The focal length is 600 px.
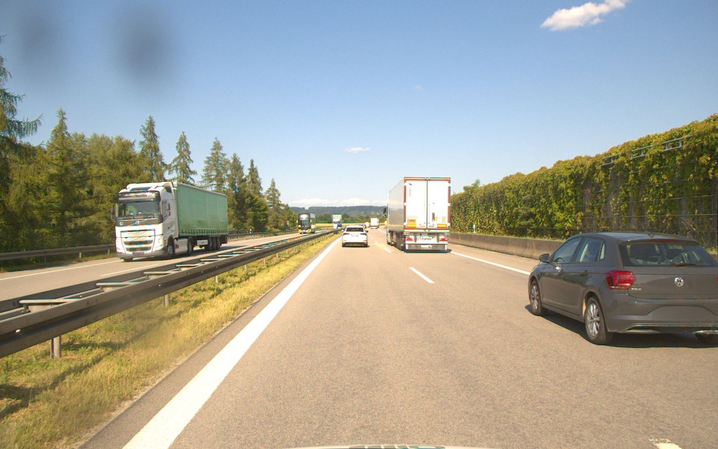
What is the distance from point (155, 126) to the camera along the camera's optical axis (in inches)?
2302

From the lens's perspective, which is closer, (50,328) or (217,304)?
(50,328)

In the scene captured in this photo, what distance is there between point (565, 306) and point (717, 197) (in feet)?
38.0

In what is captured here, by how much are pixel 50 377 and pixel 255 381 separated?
1916mm

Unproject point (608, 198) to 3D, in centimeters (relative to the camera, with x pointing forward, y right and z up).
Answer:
(2520, 1017, 88)

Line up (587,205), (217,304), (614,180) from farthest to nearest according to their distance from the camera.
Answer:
(587,205) > (614,180) > (217,304)

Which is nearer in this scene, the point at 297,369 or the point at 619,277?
the point at 297,369

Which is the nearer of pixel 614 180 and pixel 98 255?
pixel 614 180

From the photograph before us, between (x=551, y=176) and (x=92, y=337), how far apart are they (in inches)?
1052

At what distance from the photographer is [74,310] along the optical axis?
6.13 meters

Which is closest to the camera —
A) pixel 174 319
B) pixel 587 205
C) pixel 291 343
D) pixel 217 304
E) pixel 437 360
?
pixel 437 360

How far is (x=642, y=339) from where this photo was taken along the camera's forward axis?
22.5 feet

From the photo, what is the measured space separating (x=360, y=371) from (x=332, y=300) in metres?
5.81

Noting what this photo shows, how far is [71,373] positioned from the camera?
583 cm

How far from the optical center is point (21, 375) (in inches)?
230

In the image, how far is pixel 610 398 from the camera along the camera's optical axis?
210 inches

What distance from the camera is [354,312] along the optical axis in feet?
34.2

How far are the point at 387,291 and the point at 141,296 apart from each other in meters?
6.79

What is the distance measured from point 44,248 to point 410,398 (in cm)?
3446

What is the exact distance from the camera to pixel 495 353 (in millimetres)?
7189

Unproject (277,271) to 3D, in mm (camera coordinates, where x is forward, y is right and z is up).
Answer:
(17904, -2600, -1444)

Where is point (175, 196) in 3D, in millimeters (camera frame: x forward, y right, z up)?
(33029, -10352, 1247)

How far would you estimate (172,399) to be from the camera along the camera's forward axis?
17.3 ft
